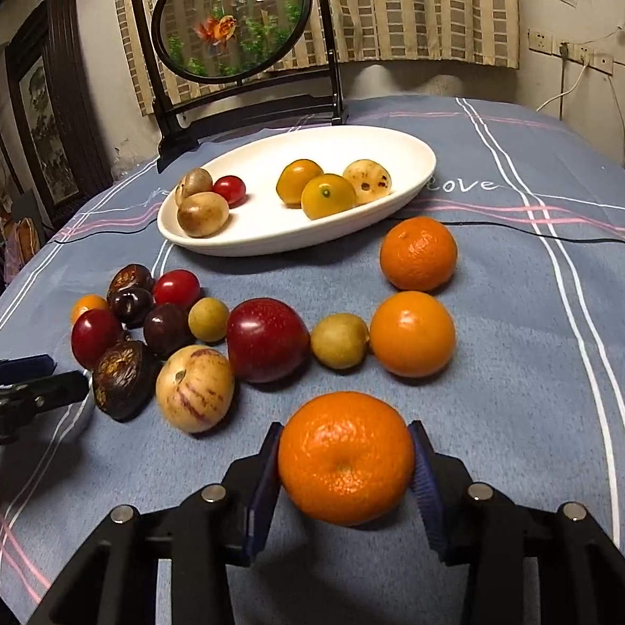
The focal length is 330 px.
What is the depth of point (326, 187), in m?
0.195
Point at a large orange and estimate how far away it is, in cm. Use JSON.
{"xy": [345, 450], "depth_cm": 9.1}
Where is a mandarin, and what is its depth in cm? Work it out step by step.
Position in the image: (413, 337)
Opposite edges: (412, 291), (412, 377)
Size in the image = 377 − 291 = 86 px
True size ≈ 3.6 cm
Depth = focal length × true size ÷ size in the image = 330 × 3.6 ÷ 86 = 13.8 cm
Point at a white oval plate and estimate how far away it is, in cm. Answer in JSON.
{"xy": [265, 212], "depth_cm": 26.0}
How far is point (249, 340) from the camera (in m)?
0.134
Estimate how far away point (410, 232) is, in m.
0.167
